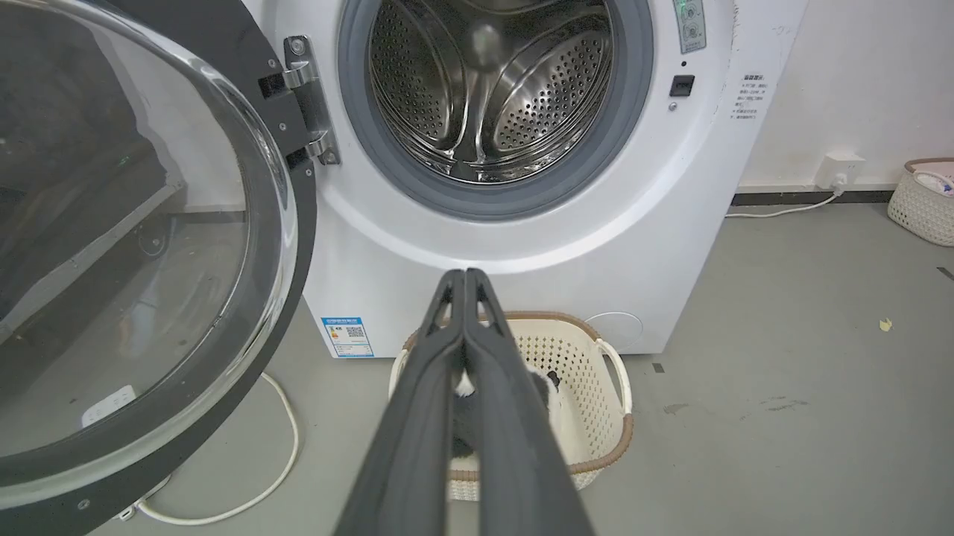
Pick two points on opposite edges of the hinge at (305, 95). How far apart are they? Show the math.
Real size ≈ 13.7 cm
Endpoints: (291, 37), (323, 164)
Size in pixels = √((323 − 291)² + (164 − 37)²) = 131 px
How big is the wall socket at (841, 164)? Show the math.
Real size ≈ 10.9 cm
Endpoints: (829, 188), (849, 151)
Size in pixels = √((849 − 829)² + (188 − 151)²) = 42 px
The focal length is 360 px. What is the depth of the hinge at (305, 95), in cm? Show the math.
Depth = focal length × real size / size in pixels = 360 × 13.7 / 131 = 37.6 cm
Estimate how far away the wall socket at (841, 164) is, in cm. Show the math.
Depth = focal length × real size / size in pixels = 360 × 10.9 / 42 = 93.4 cm
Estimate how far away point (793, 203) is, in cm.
103.0
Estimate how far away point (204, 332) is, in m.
0.330
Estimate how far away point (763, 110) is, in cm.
37.8
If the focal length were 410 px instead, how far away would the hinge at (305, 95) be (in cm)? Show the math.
Depth = focal length × real size / size in pixels = 410 × 13.7 / 131 = 42.9 cm
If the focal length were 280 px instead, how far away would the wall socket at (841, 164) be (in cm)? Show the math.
Depth = focal length × real size / size in pixels = 280 × 10.9 / 42 = 72.7 cm
